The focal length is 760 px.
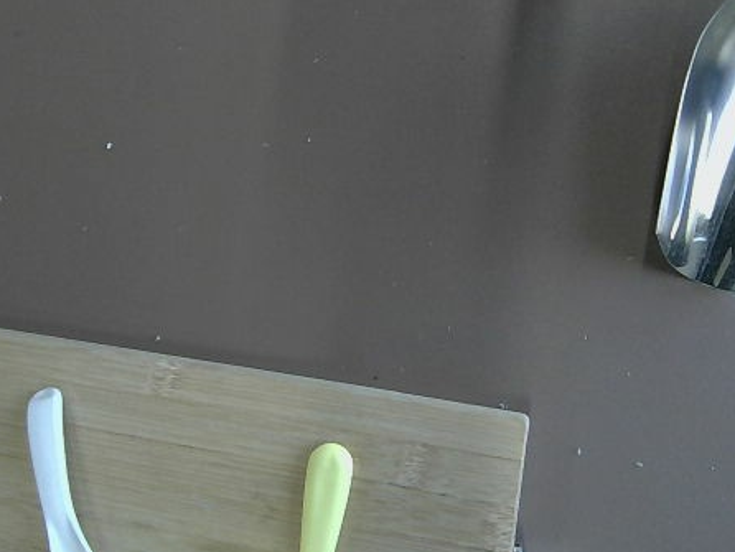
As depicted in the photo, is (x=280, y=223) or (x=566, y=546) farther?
(x=280, y=223)

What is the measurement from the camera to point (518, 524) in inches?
14.87

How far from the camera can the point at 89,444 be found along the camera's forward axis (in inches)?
16.06

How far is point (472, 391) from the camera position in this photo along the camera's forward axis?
38.3 centimetres

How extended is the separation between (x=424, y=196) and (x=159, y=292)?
0.503ft

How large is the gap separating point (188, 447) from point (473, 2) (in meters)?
0.271

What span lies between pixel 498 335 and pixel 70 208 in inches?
9.68

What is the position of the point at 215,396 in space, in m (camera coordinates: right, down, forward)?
(-0.077, 0.061, 0.395)

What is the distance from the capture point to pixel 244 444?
39.1 centimetres

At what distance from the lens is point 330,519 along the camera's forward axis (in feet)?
1.224

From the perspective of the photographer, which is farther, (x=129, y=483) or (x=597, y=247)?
(x=129, y=483)

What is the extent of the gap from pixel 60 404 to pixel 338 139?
200mm

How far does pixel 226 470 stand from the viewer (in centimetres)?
39.2

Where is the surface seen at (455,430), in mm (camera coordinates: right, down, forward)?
(43, 75, 370)

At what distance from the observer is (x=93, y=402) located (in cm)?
40.8

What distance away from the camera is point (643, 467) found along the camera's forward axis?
1.200 feet

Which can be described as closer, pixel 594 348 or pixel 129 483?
pixel 594 348

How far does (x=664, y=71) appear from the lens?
365 millimetres

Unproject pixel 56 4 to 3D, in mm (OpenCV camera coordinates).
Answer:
(-176, -154, 435)

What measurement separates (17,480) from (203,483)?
0.104 meters

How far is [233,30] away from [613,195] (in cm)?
22.0
